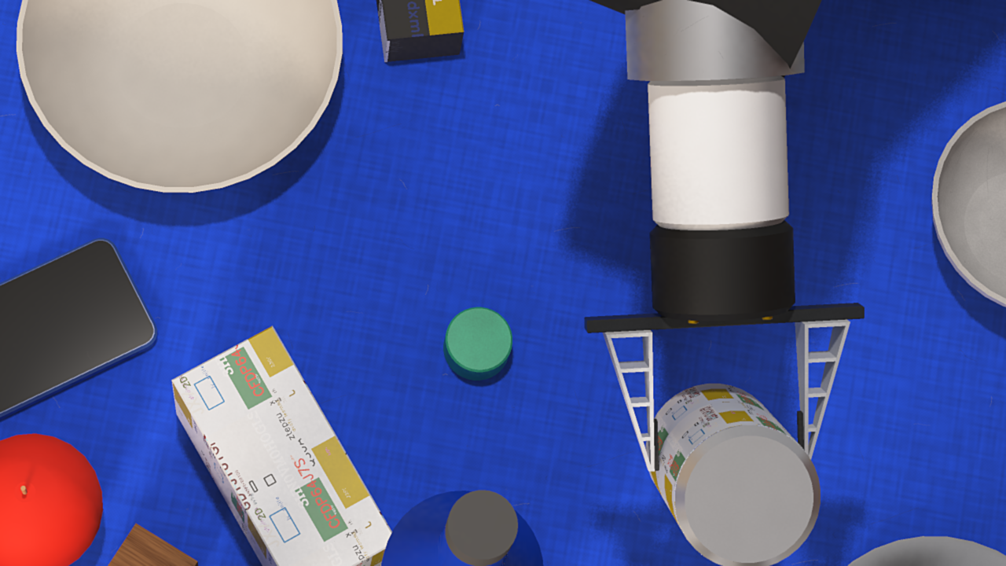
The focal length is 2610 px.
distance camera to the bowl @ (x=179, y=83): 1.47 m.
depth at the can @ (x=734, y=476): 1.16 m.
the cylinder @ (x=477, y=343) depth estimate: 1.42 m.
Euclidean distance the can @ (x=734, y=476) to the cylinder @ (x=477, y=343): 0.29 m.
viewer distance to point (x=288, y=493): 1.33 m.
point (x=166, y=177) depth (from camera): 1.43 m.
